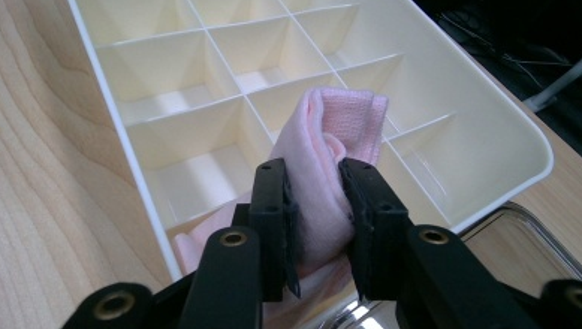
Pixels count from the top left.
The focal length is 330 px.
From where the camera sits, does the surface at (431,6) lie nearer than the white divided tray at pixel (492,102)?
Nope

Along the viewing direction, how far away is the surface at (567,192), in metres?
0.269 metres

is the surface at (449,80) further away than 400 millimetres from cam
Nope

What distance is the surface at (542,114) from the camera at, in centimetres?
133.0 centimetres

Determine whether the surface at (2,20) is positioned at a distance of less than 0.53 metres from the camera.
Yep

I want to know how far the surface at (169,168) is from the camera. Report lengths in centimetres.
20.3 centimetres

